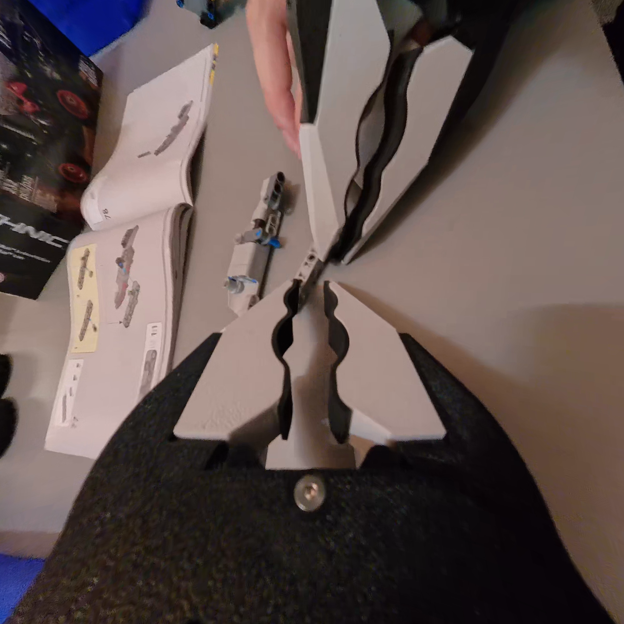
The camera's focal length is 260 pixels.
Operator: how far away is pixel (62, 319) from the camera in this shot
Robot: roughly 25.5 centimetres
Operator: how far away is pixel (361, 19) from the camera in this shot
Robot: roughly 9.1 centimetres
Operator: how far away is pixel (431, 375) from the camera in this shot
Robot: roughly 8.0 centimetres
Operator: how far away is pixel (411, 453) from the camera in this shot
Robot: roughly 6.0 centimetres
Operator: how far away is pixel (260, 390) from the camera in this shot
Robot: roughly 7.5 centimetres
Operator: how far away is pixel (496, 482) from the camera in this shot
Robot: roughly 5.5 centimetres
